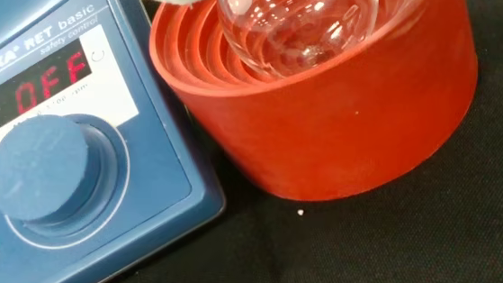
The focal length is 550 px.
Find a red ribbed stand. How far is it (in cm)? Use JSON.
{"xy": [354, 105], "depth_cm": 13.9}
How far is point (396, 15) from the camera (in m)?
0.13
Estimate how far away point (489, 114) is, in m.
0.16
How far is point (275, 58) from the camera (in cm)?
16.4
